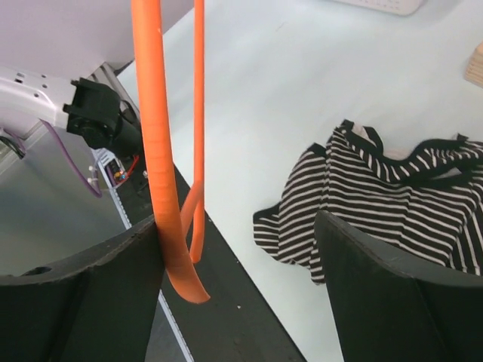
Along the gripper's pointing direction, how far is the fingertip plane from the orange rod at (x=146, y=10)?

Still 0.022 m.

How much more forward travel do the fingers need to be level with the striped cloth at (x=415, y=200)?

0.087 m forward.

so is the striped cloth left of the tool tip or what
(Y/N)

N

Tell me whether the orange rod at (x=146, y=10) sits left of the fingers. (Y/N)

Y

